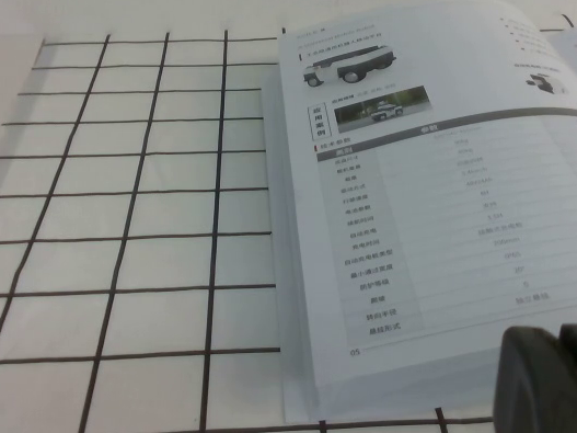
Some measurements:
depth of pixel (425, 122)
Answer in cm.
38.0
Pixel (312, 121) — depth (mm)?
410
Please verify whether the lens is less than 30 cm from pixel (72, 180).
no
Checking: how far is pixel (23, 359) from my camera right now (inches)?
12.1
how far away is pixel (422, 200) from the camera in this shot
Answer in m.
0.334
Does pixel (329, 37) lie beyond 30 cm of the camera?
yes
